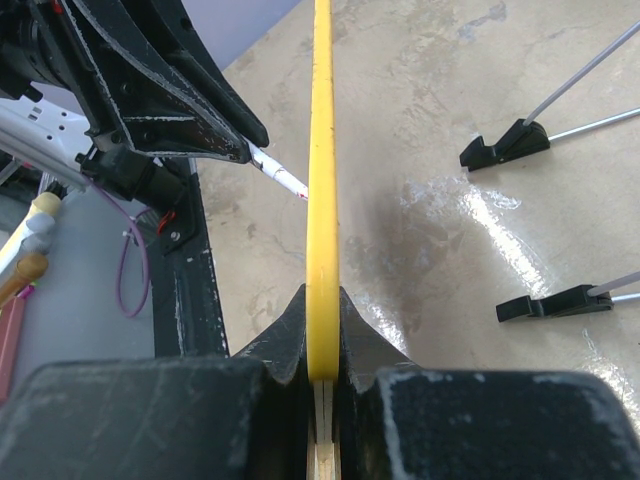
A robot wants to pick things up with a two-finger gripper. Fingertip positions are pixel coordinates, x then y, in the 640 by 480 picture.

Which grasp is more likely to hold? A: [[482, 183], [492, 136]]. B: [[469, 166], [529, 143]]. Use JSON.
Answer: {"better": "A", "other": "too_narrow"}

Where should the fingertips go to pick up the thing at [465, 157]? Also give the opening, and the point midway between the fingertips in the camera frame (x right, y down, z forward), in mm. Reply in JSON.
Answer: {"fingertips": [[491, 126], [527, 166]], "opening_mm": 58, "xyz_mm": [161, -90, 348]}

